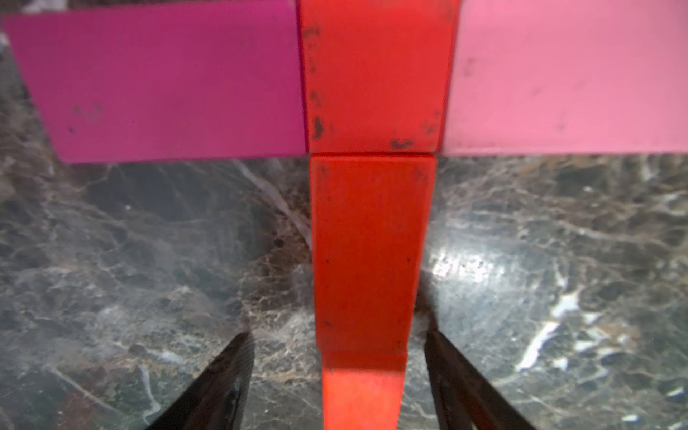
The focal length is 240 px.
Q1. Tell me the distance from the viewpoint to the magenta block located at (x=160, y=82).
[A] 9 cm
[B] 5 cm
A1. B

Q2. Tell me how far into the scene the red stem block located at (x=368, y=253) sits, measured from the camera.
[A] 6 cm
[B] 14 cm
[C] 31 cm
A2. A

Q3. What distance is there between the spot at (x=618, y=65) and the red stem block located at (x=368, y=253)?
[A] 9 cm
[B] 6 cm
[C] 19 cm
[D] 13 cm
A3. B

Q4. Along the viewing direction, how far away is the pink block located at (x=565, y=82)?
[A] 5 cm
[B] 2 cm
[C] 21 cm
[D] 10 cm
A4. A

